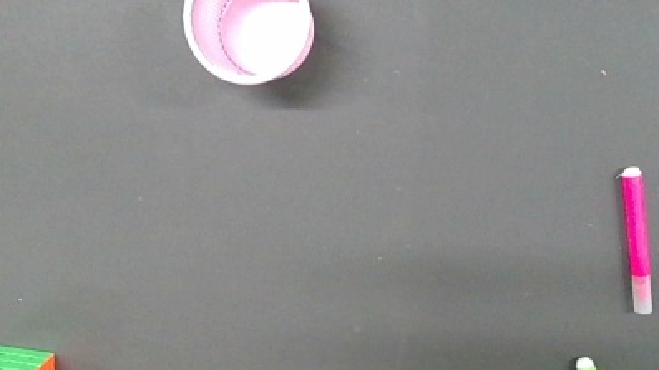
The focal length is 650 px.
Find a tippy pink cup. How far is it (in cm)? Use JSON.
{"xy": [249, 20], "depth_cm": 54.2}
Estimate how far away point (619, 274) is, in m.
0.575
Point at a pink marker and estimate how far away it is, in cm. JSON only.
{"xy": [633, 178], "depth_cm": 54.6}
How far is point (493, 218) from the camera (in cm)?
57.0
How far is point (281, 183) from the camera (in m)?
0.574
